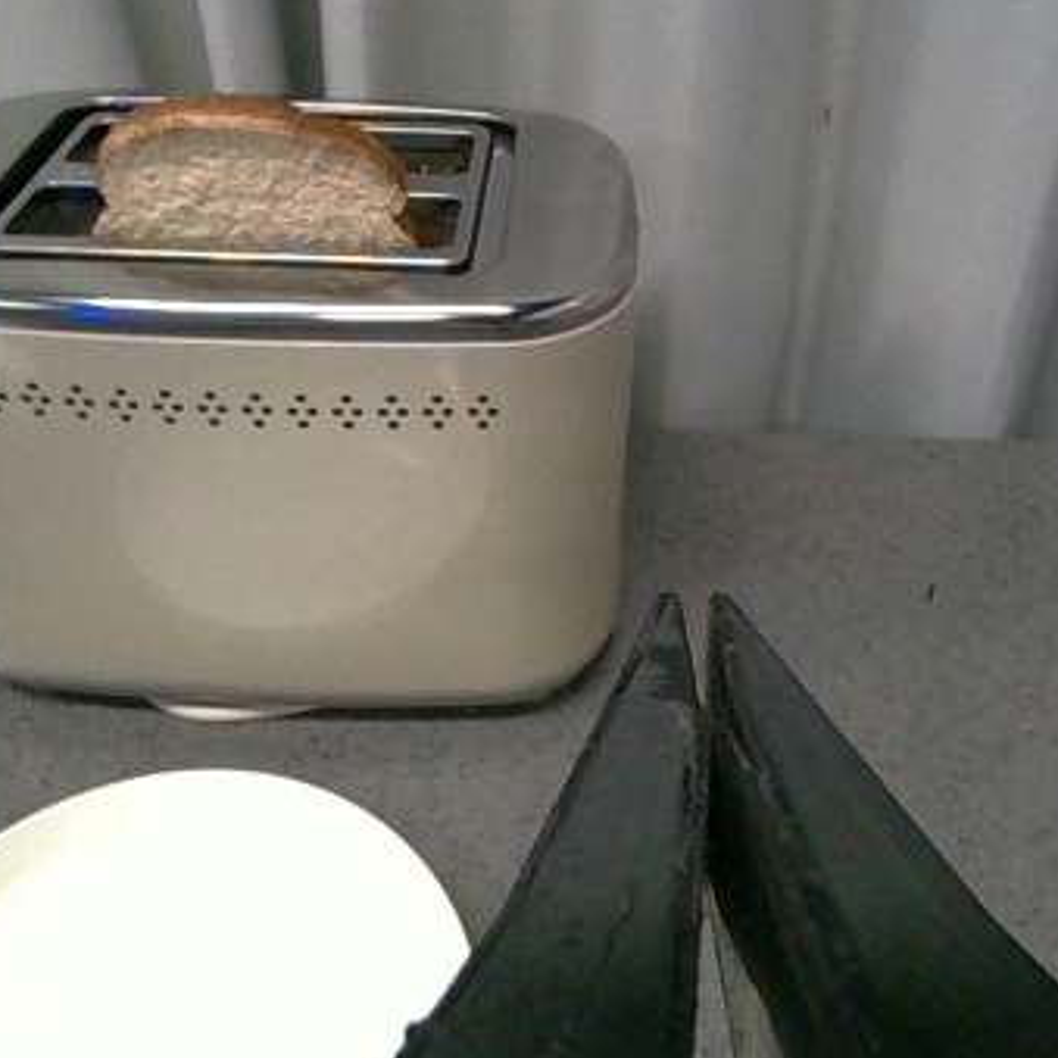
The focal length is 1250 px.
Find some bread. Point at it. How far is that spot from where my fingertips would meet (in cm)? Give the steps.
Where the fingertips would meet: pixel (657, 628), depth ≈ 10.0 cm
Bread: pixel (195, 170), depth ≈ 37.4 cm
Forward = object depth - fingertip depth = 37.4 - 10.0 = 27.4 cm
Right of the fingertips ≈ -11.8 cm
Down from the fingertips ≈ -7.6 cm
Total distance = √(forward² + right² + down²) = √(27.4² + (-11.8)² + (-7.6)²) = 30.8 cm
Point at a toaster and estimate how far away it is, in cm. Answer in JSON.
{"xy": [216, 482], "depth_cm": 38.6}
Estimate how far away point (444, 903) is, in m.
0.374
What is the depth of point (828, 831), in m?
0.072
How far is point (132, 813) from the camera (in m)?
0.405
